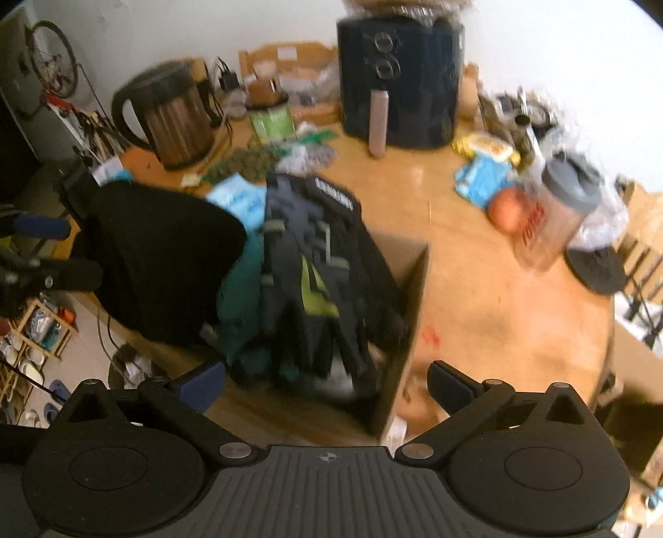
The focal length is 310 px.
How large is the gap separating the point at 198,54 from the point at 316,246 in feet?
4.12

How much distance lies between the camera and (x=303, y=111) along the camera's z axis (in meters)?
0.67

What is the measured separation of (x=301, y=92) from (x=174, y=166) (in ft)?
1.24

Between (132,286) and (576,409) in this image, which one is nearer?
(576,409)

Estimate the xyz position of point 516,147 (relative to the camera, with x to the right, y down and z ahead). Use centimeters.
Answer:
(38.8, -28.6, 50.5)

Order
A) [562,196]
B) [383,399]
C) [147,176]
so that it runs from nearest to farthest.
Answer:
[383,399] → [562,196] → [147,176]

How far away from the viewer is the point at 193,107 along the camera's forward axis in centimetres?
55.6

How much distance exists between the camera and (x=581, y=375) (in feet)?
1.01

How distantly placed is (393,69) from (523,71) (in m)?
0.46

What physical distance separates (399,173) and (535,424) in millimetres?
544

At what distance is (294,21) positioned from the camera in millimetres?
703

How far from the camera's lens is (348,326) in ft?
0.59

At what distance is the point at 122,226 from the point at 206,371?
10.1cm

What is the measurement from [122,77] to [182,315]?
1741 mm

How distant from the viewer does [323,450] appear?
63mm

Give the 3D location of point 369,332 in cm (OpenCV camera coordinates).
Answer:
(2.7, 2.9, 19.5)

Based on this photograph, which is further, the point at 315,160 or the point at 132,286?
the point at 315,160

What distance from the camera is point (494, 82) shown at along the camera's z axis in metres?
0.61

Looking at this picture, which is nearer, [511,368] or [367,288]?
[367,288]

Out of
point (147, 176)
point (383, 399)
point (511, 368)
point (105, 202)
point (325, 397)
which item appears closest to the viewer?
point (105, 202)

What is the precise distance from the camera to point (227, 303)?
0.21 metres

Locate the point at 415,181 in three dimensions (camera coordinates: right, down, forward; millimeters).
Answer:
(158, -191, 524)

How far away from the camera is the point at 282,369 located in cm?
17.5
